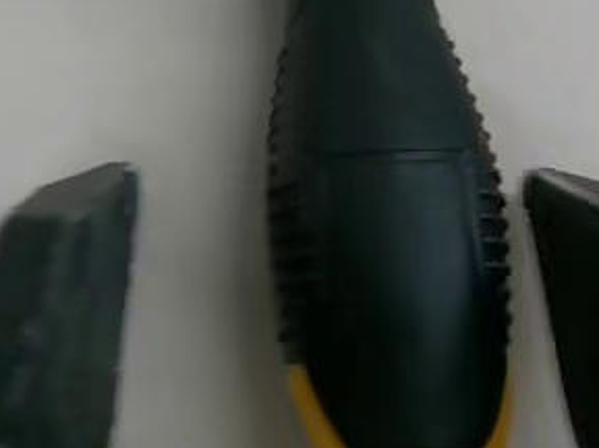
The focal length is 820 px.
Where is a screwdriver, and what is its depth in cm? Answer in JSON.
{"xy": [384, 200], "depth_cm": 8.3}
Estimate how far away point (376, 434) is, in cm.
7.8
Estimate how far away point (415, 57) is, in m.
0.093
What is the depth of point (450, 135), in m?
0.090
